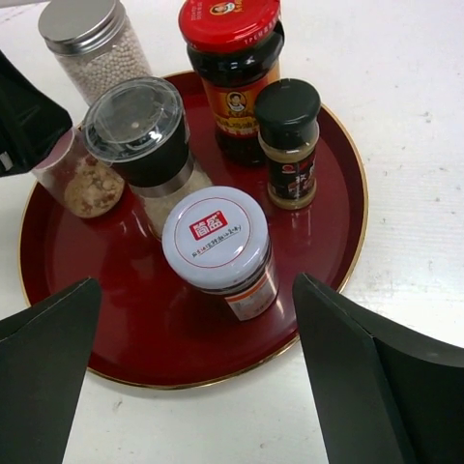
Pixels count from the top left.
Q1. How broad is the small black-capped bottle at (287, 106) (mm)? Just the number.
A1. 38

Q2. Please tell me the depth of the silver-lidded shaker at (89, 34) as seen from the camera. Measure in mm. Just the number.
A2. 239

